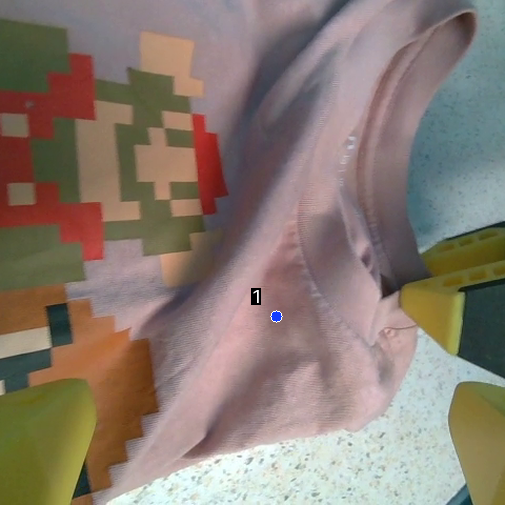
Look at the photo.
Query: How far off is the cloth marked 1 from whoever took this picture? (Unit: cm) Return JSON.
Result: {"value_cm": 19.1}
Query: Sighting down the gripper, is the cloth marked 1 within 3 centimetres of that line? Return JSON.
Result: {"value": false}
